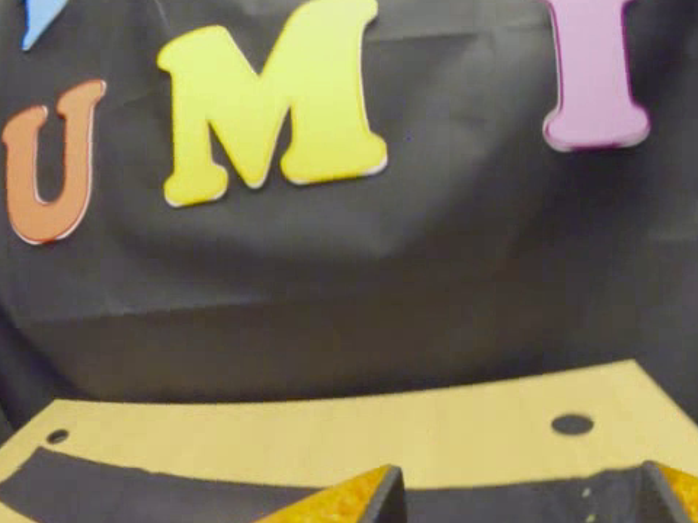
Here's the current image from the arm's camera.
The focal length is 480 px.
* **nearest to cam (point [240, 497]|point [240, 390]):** point [240, 497]
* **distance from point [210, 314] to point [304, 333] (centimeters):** 16
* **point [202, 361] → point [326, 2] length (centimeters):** 65
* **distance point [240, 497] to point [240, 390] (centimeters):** 28
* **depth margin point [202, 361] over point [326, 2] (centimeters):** 18
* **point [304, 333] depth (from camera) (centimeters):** 71
